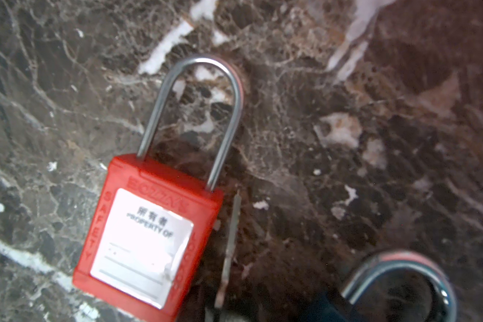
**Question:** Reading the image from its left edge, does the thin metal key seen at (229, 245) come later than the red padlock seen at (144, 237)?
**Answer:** yes

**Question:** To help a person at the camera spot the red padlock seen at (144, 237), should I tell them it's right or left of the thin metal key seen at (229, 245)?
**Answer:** left

